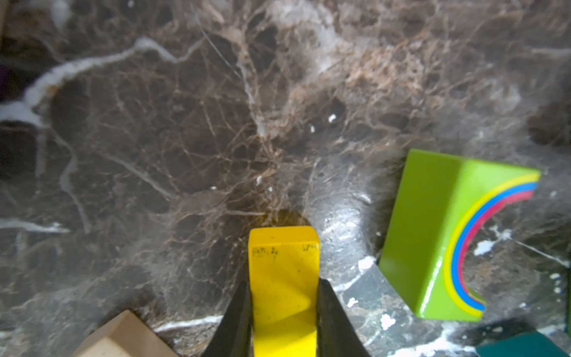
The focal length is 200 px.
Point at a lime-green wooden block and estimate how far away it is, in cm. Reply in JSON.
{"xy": [453, 190], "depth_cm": 6.7}
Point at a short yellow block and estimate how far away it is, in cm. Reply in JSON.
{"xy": [284, 249], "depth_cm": 8.1}
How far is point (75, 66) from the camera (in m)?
0.074
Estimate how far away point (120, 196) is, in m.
0.086
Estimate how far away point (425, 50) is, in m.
0.081
